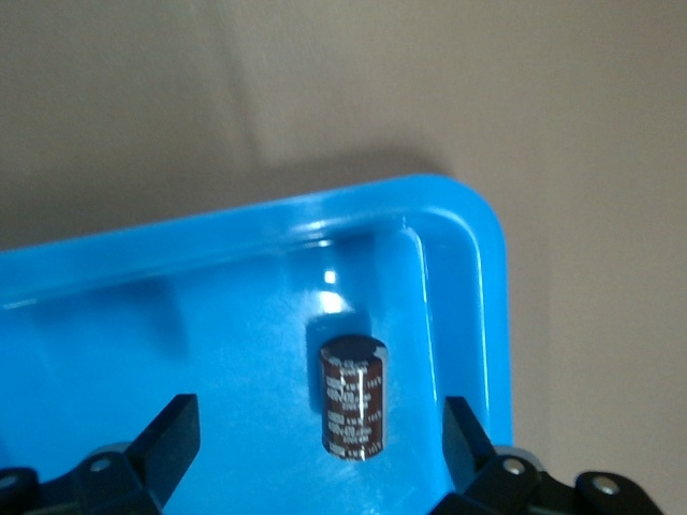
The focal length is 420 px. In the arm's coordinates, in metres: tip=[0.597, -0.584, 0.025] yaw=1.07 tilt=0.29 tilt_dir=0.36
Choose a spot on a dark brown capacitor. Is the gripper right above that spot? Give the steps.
Dark brown capacitor: at (354, 400)
Where the gripper would land: (309, 377)
Error right in the image ≈ 0.015 m
Error up in the image ≈ 0.004 m
Image right, in the arm's axes = (cos(yaw), sin(yaw)) = (cos(1.07), sin(1.07)) = (0.480, 0.877)
Image up, in the arm's axes = (-sin(yaw), cos(yaw)) = (-0.877, 0.480)
Move = error right * image right + error up * image up = 0.015 * (0.480, 0.877) + 0.004 * (-0.877, 0.480) = (0.004, 0.015) m
Target = tip + move = (0.597, -0.584) + (0.004, 0.015) = (0.601, -0.569) m
Distance to move = sqrt(0.004^2 + 0.015^2) = 0.016 m
Lined up (within 0.02 m)? 0.016 < 0.02, so yes
